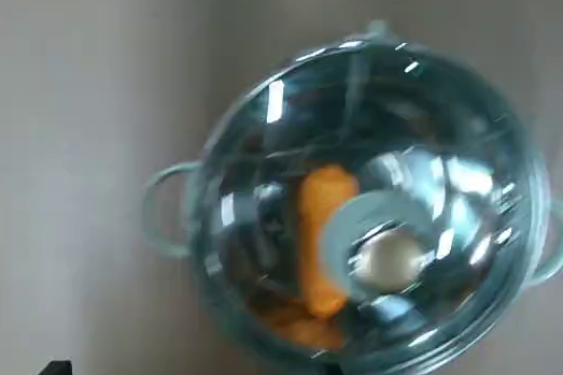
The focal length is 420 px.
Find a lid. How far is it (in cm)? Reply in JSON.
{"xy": [365, 208], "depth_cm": 23.6}
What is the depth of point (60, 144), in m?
0.399
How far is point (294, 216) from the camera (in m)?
0.323
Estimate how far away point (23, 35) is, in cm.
37.5
